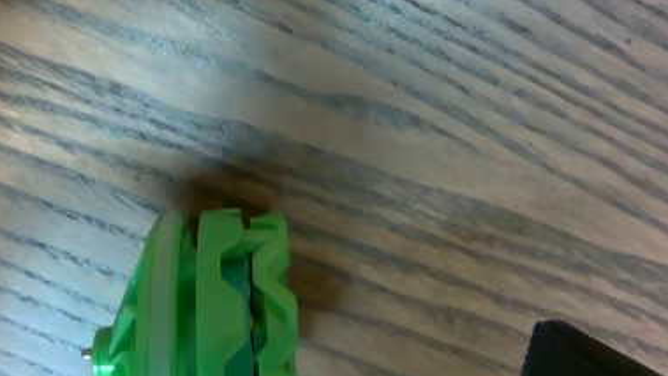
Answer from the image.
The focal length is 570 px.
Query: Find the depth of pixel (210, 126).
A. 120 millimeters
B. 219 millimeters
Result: A
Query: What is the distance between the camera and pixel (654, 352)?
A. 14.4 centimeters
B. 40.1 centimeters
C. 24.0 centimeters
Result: A
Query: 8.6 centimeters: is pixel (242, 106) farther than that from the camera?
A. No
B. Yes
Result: B
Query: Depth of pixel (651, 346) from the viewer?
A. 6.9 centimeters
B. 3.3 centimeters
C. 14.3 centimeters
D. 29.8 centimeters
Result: C
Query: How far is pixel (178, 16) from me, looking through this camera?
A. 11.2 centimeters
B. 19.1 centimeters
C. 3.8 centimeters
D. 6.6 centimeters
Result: A
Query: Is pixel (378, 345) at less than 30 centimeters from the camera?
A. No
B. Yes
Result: B
